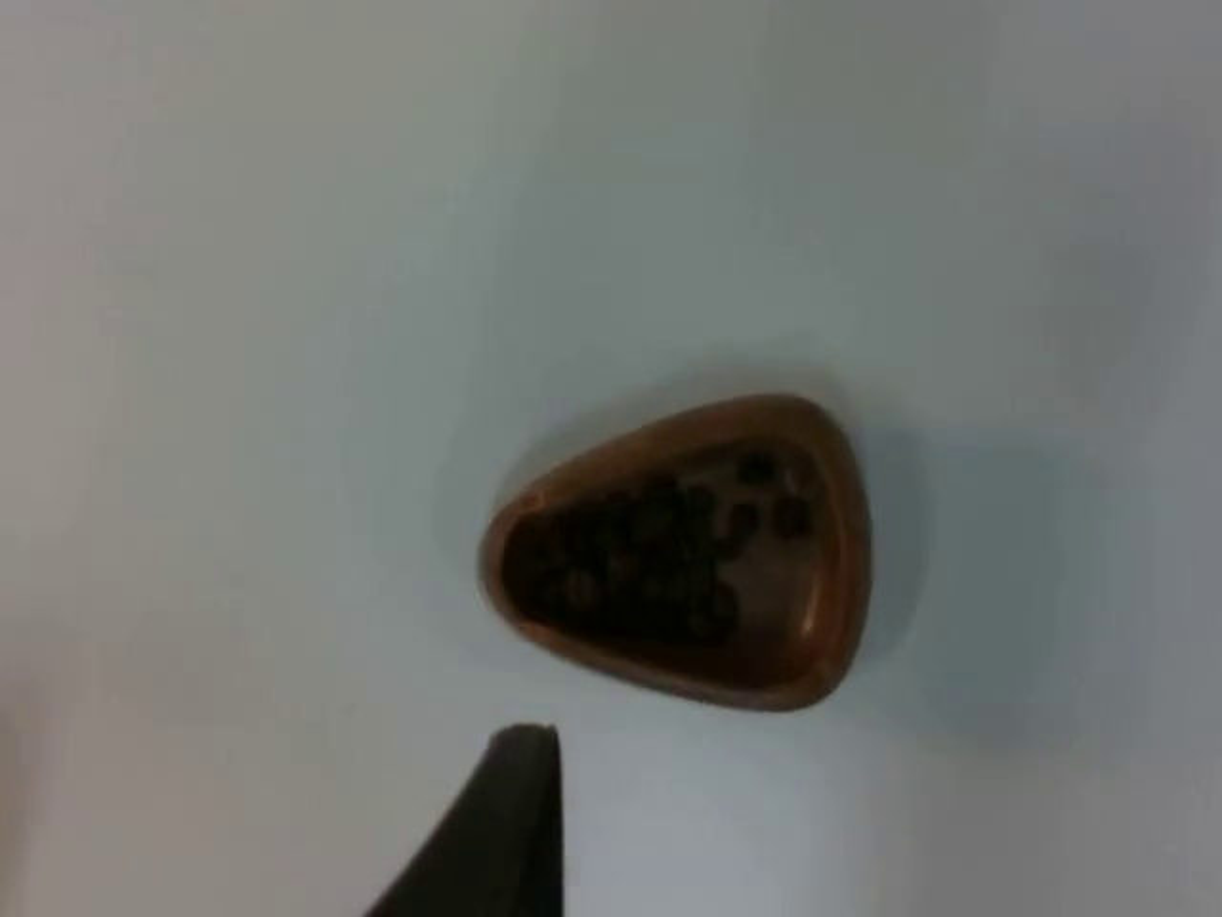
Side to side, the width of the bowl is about 9.7 centimetres.
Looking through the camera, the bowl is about 29.9 centimetres away.
